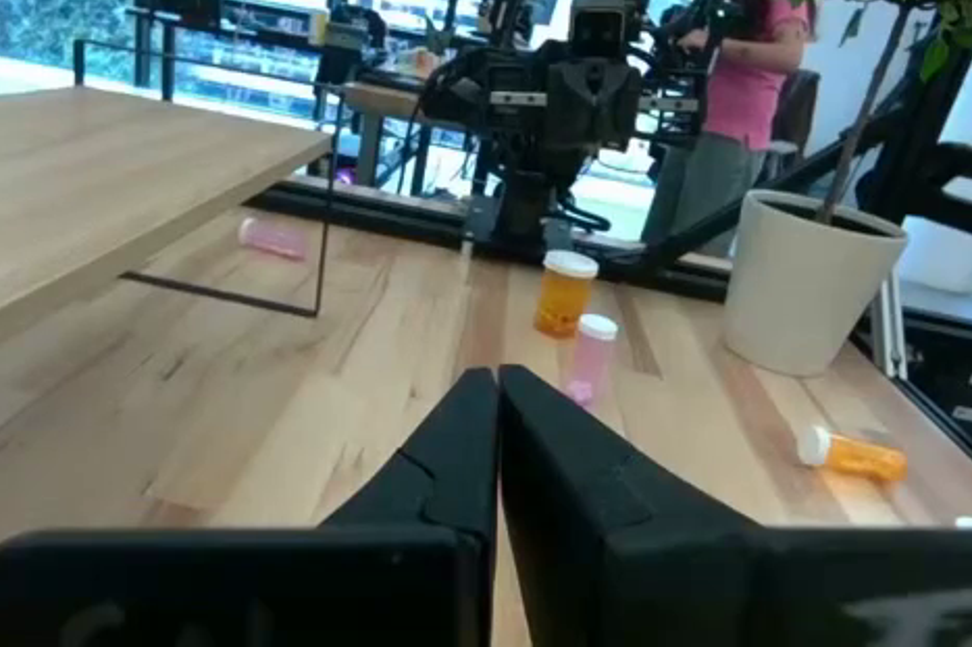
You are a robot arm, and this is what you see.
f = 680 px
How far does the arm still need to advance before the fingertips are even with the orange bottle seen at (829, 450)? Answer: 29.2 cm
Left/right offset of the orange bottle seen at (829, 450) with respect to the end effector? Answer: right by 25.9 cm
